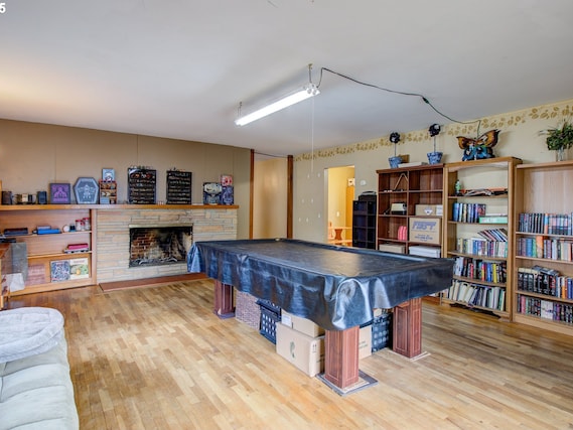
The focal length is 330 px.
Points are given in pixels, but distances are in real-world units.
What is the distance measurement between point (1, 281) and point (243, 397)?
10.1 ft

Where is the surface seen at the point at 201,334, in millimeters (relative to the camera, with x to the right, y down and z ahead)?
(-881, 1246, 3410)

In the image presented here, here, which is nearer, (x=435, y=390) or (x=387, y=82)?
(x=435, y=390)

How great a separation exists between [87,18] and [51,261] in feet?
14.0

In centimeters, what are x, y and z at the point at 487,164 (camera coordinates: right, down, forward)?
(259, -65, 427)

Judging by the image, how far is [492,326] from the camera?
3.84 m

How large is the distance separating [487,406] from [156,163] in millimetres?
5772

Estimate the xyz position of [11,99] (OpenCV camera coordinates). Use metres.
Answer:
(-3.25, -1.37, 3.84)

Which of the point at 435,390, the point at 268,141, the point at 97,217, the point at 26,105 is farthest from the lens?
the point at 268,141

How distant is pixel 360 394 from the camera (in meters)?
2.39

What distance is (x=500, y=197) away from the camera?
432 centimetres

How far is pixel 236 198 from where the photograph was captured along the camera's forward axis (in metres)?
7.08

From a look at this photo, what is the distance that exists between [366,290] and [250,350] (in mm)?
1464

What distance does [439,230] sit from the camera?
472 centimetres

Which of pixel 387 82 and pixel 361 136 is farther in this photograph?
pixel 361 136

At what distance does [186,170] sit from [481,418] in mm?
5734

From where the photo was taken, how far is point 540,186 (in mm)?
4060

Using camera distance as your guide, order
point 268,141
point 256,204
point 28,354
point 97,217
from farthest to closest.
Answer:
point 256,204 > point 268,141 > point 97,217 > point 28,354

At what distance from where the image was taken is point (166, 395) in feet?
7.69

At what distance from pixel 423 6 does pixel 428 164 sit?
10.3 feet

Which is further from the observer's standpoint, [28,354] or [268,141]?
[268,141]

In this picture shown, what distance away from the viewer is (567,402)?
92.4 inches

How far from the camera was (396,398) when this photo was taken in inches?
92.4
